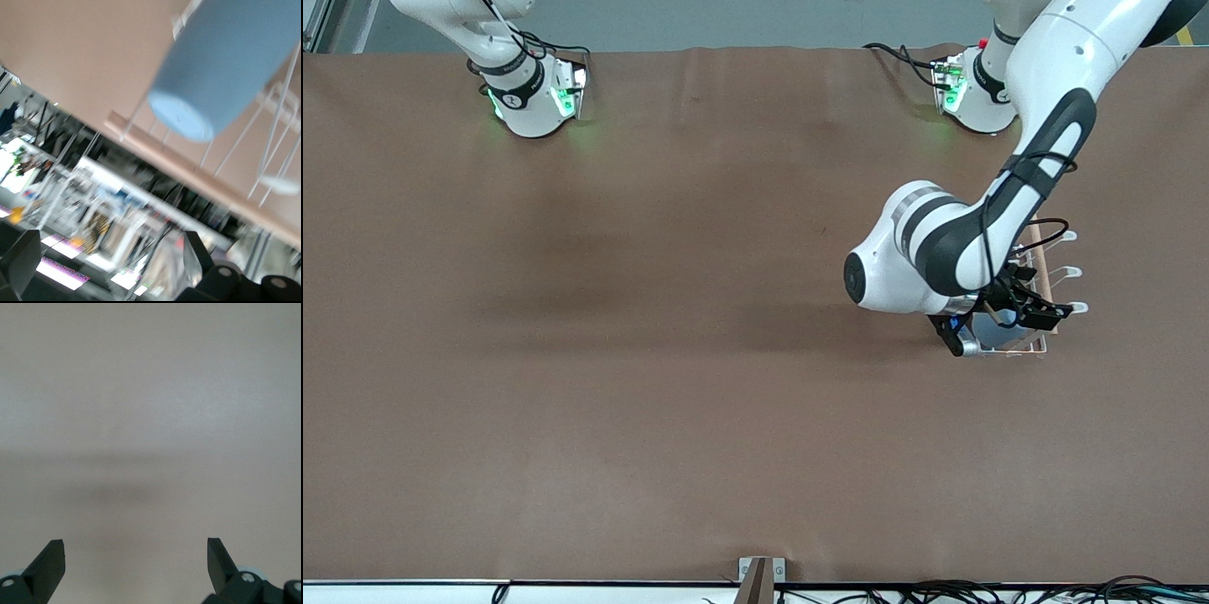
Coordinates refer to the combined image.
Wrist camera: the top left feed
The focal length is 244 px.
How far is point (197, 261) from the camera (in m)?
0.120
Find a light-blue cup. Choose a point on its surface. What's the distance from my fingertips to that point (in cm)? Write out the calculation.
Where the fingertips would meet: at (112, 245), depth: about 16.4 cm
Light-blue cup: at (231, 62), depth: about 14.2 cm
Forward = object depth - fingertip depth = 14.2 - 16.4 = -2.2 cm
Right of the fingertips: about 7.2 cm
Down from the fingertips: about -11.6 cm
Straight-line distance = sqrt(forward^2 + right^2 + down^2) = sqrt((-2.2)^2 + 7.2^2 + (-11.6)^2) = 13.8 cm
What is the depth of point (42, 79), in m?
0.704
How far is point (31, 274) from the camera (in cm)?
13.6
